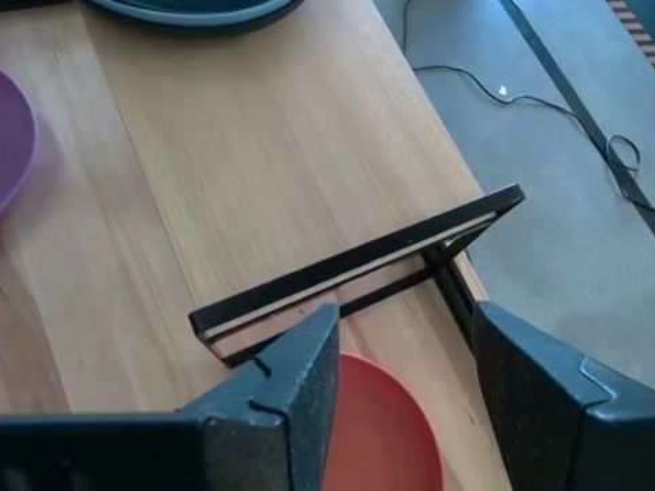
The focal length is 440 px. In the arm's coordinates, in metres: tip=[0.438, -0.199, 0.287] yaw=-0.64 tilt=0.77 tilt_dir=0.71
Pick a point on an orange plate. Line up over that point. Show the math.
Orange plate: pixel (384, 456)
Going straight down, the gripper lands at: (309, 396)
Error right in the picture ~ 0.063 m
Error up in the picture ~ -0.046 m
Picture right, in the arm's axes = (cos(yaw), sin(yaw)) = (cos(-0.64), sin(-0.64)) = (0.802, -0.597)
Picture up, in the arm's axes = (-sin(yaw), cos(yaw)) = (0.597, 0.802)
Move = error right * picture right + error up * picture up = 0.063 * (0.802, -0.597) + (-0.046) * (0.597, 0.802) = (0.023, -0.075) m
Target = tip + move = (0.438, -0.199) + (0.023, -0.075) = (0.461, -0.274) m
Length of the move = sqrt(0.023**2 + (-0.075)**2) = 0.078 m
Lined up before moving (within 0.02 m)? 0.078 >= 0.02, so no
